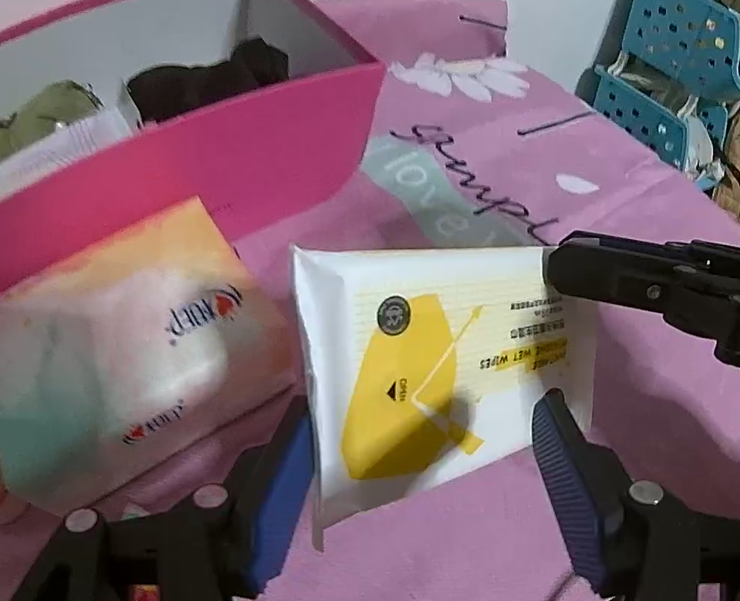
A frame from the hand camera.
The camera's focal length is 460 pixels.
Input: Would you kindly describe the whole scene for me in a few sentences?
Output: A pink fabric printed with white flowers and lettering covers the surface, and a white and yellow pack of wet wipes stands between the black jaws of a gripper. To the left lies a soft pack in pastel orange, white and green, with an open pink box behind it holding dark and olive-green items. A blue plastic basket-like object with holes is visible in the upper right corner.
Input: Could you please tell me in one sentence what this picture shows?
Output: The picture shows a black gripper around a white and yellow pack of wet wipes, with a pastel pack and a pink box beside it on a pink patterned fabric.
Input: Between the pink bedsheet at (444, 569) and the black cloth at (212, 75), how much farther out is the latter? Roughly is fine. Reply in plain English.
Output: 48 millimetres.
Input: Say the depth of the spot at (173, 266). Roughly is fine. Reply in plain English.
Output: Depth: 168 millimetres.
Input: The spot at (556, 38) vs the pink box at (220, 158): how much deeper into the scene is the first? Roughly is fine. Reply in plain English.
Output: About 396 millimetres further away.
